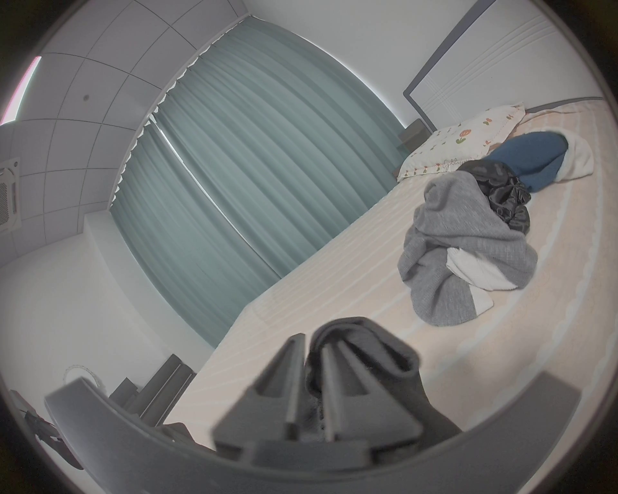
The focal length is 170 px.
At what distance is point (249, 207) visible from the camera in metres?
1.383

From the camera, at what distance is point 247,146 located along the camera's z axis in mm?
1240

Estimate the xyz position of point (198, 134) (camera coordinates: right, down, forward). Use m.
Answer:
(-1.057, -1.087, 1.228)

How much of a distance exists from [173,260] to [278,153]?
1.677m

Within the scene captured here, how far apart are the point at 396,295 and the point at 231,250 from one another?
1519 millimetres

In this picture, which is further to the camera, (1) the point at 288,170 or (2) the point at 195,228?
(2) the point at 195,228

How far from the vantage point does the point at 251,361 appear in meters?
0.454

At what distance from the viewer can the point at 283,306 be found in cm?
69.0

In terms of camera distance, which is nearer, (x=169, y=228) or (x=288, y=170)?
(x=288, y=170)

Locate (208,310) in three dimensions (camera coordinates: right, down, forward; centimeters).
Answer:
(-121.6, 75.7, 175.9)

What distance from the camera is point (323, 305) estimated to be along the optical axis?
45.5cm

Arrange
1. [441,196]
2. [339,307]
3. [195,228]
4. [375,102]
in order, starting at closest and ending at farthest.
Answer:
[441,196]
[339,307]
[375,102]
[195,228]

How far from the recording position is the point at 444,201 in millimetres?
212

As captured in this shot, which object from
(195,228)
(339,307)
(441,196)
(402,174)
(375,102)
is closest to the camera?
(441,196)

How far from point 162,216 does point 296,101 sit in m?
1.817

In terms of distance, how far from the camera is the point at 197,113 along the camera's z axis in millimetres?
1165

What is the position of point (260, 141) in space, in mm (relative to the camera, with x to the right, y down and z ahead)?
(-405, -893, 1222)

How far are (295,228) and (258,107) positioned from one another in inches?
44.45

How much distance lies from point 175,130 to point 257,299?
191.2 cm

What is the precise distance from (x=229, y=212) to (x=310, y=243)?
78.5cm

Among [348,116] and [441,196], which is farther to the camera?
[348,116]

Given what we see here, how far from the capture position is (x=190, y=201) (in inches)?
55.63

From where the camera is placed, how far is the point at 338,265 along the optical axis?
0.630m
